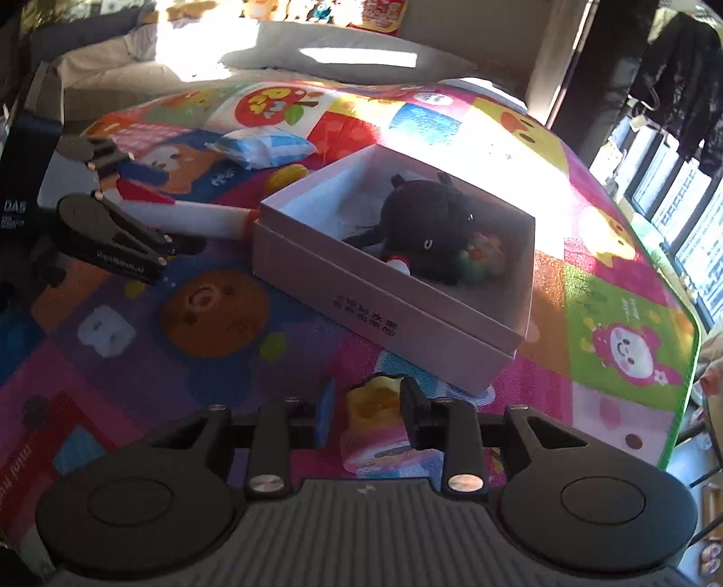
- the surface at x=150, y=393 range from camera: 0.176m.
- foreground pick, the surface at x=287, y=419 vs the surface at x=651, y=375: The surface at x=287, y=419.
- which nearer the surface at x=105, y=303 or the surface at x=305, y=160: The surface at x=105, y=303.
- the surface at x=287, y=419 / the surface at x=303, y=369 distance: 0.133m.
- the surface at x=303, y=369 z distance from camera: 0.219m.
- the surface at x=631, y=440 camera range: 0.217m.
